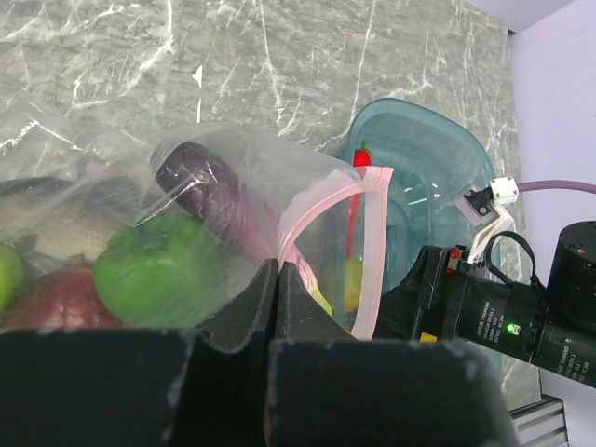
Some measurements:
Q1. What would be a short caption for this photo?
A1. Robot handling a bag of produce

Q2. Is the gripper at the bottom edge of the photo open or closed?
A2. It looks closed

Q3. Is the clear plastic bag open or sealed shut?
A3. The bag is open at its pink-edged end.

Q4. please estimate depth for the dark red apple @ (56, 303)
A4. roughly 24.7 cm

